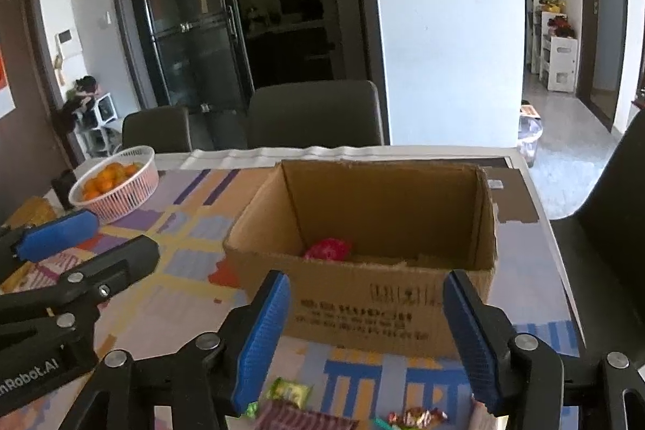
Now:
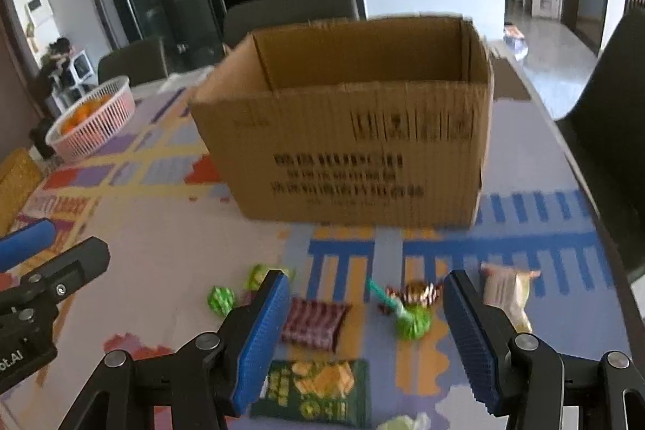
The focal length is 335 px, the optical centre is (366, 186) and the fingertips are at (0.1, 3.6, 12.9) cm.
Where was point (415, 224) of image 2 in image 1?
[419, 355]
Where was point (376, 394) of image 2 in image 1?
out of view
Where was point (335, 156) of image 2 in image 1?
[354, 308]
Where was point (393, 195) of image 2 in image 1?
[401, 337]
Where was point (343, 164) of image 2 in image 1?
[360, 314]
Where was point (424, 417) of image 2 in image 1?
out of view
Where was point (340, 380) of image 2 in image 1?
out of view
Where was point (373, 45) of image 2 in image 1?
[394, 193]
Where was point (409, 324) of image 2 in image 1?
out of view
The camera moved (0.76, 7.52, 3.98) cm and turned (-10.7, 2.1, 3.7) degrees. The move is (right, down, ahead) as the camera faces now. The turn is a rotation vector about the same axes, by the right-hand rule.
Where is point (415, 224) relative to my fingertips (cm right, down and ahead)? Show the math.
Same point in image 1: (419, 355)
Lens distortion: too large to triangulate
Depth by eye ≈ 29.7 cm
Right of the camera = (x − centre x) × depth ÷ focal length = (415 − 366) × 29.7 ÷ 335 = 4.3 cm
Down from the camera = (y − centre y) × depth ÷ focal length = (224 − 186) × 29.7 ÷ 335 = 3.4 cm
Offset = (right, down, depth) − fingertips = (4.3, 3.4, 29.7) − (0.1, 3.6, 12.9) = (4.2, -0.2, 16.8) cm
Between the fingers? no
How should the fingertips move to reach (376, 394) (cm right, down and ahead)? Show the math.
Same point in image 1: out of view, so can't triangulate
Depth by eye ≈ 20.3 cm
Right of the camera ≈ 0.7 cm
Down from the camera ≈ 14.6 cm
Offset = (right, down, depth) − fingertips = (0.7, 14.6, 20.3) − (0.1, 3.6, 12.9) = (0.6, 11.0, 7.4) cm
Between the fingers? no
